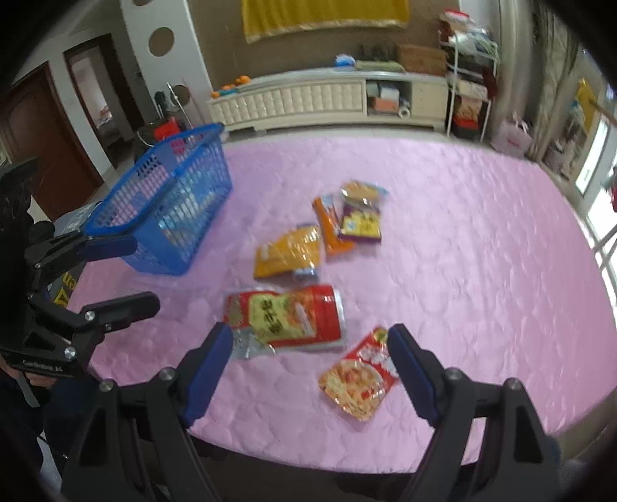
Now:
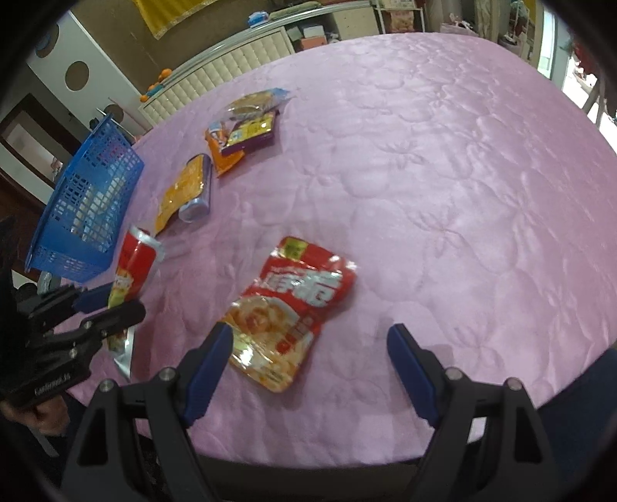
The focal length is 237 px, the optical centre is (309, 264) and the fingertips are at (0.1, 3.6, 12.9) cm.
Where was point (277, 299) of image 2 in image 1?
[370, 367]
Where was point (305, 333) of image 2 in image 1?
[381, 389]
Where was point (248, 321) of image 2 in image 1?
[346, 374]
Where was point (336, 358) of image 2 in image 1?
[395, 406]
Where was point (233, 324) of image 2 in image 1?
[336, 374]
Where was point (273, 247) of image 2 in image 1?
[369, 330]
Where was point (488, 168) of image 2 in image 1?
[504, 310]
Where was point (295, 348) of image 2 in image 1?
[373, 397]
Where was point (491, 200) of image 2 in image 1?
[498, 334]
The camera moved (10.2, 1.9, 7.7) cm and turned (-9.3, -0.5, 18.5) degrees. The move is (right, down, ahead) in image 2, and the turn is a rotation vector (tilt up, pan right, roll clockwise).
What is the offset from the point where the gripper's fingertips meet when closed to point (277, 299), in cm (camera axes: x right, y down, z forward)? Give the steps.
In image 1: (370, 367)
Lens distortion: too large to triangulate
Depth ≈ 13.2 cm
Right of the camera = (x - centre x) · depth / focal length = (277 - 309) · 13.2 / 237 = -1.8 cm
Down from the camera = (y - centre y) · depth / focal length = (299 - 264) · 13.2 / 237 = 1.9 cm
From the fingertips = (right, down, depth) - fingertips = (-1.8, 1.9, 13.2) - (0.1, 3.6, 12.9) = (-1.9, -1.7, 0.3) cm
Is that point where the fingertips would close? maybe
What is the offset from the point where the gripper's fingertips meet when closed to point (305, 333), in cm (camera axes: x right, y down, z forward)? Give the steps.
In image 1: (381, 389)
Lens distortion: too large to triangulate
Depth ≈ 12.8 cm
Right of the camera ≈ -0.2 cm
Down from the camera ≈ 3.9 cm
From the fingertips = (right, down, depth) - fingertips = (-0.2, 3.9, 12.8) - (0.1, 3.6, 12.9) = (-0.3, 0.3, -0.1) cm
Is that point where the fingertips would close? yes
